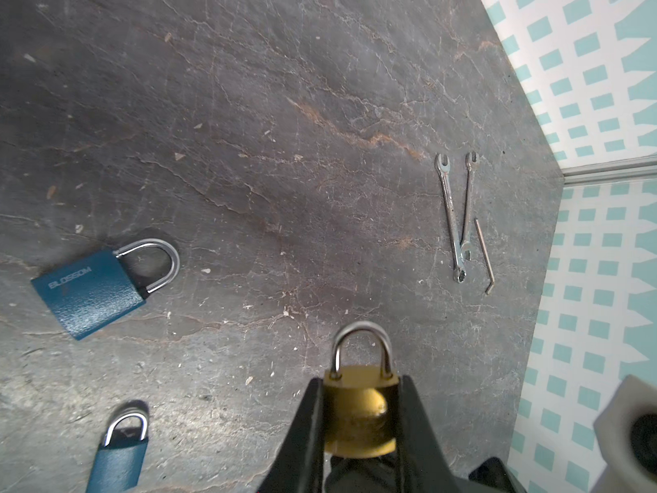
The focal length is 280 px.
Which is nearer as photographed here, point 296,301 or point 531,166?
point 296,301

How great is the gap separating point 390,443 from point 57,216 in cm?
20.4

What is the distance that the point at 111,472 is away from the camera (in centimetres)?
18.1

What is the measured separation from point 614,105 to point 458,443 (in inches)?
24.44

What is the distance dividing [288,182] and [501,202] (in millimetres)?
383

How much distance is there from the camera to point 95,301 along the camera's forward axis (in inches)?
6.66

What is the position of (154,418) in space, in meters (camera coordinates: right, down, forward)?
(-0.114, 0.106, 0.199)

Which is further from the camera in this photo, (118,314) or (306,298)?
(306,298)

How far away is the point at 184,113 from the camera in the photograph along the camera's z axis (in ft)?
0.650

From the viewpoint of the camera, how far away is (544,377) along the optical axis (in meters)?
0.522

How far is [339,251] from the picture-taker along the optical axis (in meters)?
0.269

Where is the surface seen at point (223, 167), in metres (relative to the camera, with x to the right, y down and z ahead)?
(-0.076, -0.056, 0.212)

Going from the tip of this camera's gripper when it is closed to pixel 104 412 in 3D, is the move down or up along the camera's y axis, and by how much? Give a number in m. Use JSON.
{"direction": "down", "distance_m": 0.046}

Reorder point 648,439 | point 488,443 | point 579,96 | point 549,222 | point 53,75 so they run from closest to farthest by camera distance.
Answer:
point 648,439 → point 53,75 → point 488,443 → point 579,96 → point 549,222

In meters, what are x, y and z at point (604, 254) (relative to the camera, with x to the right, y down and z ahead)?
(0.580, 0.015, 0.520)

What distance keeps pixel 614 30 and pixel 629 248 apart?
0.377 m

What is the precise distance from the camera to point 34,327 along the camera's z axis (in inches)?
6.65

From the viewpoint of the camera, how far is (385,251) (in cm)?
30.2

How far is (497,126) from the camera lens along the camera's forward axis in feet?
1.375

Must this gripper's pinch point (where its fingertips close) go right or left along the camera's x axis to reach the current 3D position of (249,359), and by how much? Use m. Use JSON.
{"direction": "left", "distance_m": 0.071}

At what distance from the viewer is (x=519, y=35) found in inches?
17.00

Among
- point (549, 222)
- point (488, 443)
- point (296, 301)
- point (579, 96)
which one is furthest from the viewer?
point (549, 222)

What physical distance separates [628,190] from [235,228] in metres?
0.791

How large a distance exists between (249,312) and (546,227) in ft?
2.042

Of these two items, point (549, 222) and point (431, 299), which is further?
point (549, 222)

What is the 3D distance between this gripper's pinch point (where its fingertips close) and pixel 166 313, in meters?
0.157

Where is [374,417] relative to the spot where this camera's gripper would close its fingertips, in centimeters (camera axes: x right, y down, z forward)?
(0.4, -0.6, -2.1)
